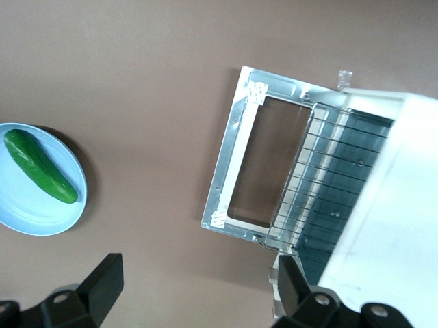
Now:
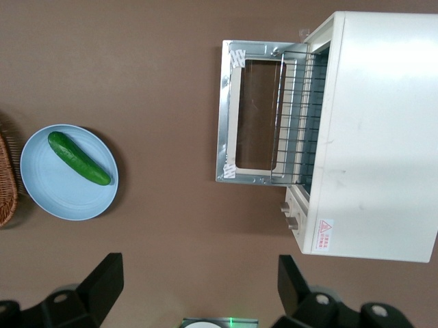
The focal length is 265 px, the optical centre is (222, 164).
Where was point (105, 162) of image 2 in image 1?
[74, 175]
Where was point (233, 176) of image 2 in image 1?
[222, 226]
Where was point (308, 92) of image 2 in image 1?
[330, 156]
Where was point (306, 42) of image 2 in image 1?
[346, 92]
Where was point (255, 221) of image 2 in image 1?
[236, 271]
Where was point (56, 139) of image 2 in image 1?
[15, 141]
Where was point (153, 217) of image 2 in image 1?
[121, 245]
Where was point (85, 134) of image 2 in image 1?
[53, 140]
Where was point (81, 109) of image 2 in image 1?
[52, 108]
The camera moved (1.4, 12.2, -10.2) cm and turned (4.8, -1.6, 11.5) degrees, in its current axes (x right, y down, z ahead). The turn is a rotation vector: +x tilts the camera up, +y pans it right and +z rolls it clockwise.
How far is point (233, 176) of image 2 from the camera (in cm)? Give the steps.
Same point in image 1: (222, 226)
Lens distortion: small
Without the rotation = (222, 226) rotated by (-4.8, 1.6, -11.5) degrees = (244, 248)
Disparity in y = 248 - 176 = 72 px
Pixels from centre = 248 - 164 = 84 px
Depth = (focal length * move down - pixels from centre * move ahead) / disparity = (265 * 12.2 - 84 * (-10.2)) / 72 = (3233 - (-856.8)) / 72 = 4089.8 / 72 = 56.8 cm
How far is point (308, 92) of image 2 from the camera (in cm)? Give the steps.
Same point in image 1: (330, 156)
Lens distortion: small
Without the rotation = (330, 156) rotated by (-4.8, 1.6, -11.5) degrees = (337, 156)
Disparity in y = 156 - 92 = 64 px
Pixels from centre = 156 - 164 = -8 px
Depth = (focal length * move down - pixels from centre * move ahead) / disparity = (265 * 12.2 - (-8) * (-10.2)) / 64 = (3233 - 81.6) / 64 = 3151.4 / 64 = 49.2 cm
